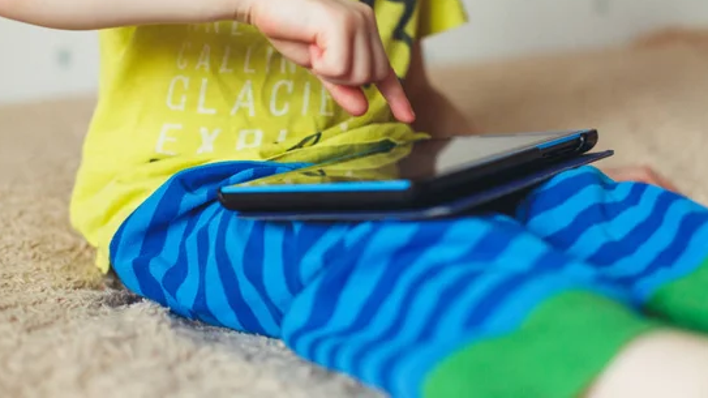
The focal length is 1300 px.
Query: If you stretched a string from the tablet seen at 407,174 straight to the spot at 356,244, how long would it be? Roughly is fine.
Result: 42 millimetres
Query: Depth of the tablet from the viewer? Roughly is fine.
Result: 629 millimetres
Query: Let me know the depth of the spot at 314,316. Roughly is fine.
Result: 624 millimetres
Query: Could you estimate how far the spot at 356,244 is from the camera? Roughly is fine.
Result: 628 millimetres
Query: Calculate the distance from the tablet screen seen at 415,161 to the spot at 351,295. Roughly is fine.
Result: 99 millimetres
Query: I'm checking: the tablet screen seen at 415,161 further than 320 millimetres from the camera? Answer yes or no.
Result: yes
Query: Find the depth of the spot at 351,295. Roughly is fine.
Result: 616 millimetres
